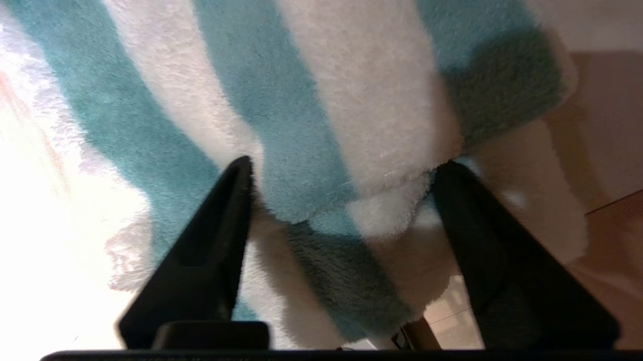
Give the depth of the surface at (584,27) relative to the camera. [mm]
Maybe 126 mm.
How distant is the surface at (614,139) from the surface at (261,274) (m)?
That's roughly 0.149 m.
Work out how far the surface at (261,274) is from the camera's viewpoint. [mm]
122 mm from the camera.
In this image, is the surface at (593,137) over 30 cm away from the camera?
no
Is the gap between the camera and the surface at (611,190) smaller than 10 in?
yes
